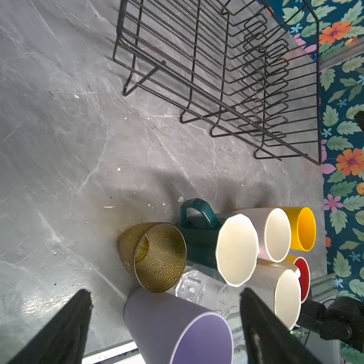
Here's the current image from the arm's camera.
to reach the lilac tumbler at (171, 324) the gripper should move how much each direction in its frame
Round it. Write numbers in words.
One centimetre to the right, twelve centimetres down and six centimetres forward

